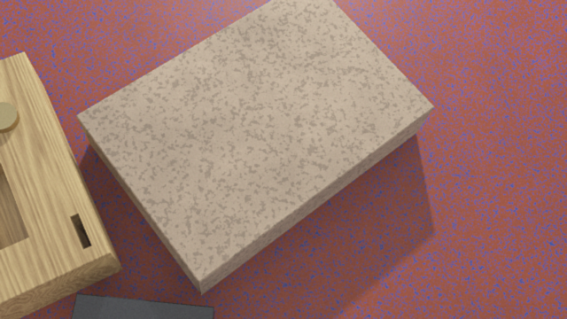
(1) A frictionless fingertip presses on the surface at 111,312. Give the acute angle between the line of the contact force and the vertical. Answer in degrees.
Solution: 0
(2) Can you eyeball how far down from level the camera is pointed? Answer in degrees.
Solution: 66
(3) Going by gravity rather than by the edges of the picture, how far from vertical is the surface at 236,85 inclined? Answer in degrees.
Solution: 90
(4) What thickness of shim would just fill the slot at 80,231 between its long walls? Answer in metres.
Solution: 0.006
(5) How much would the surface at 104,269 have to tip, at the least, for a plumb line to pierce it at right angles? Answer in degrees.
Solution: 90
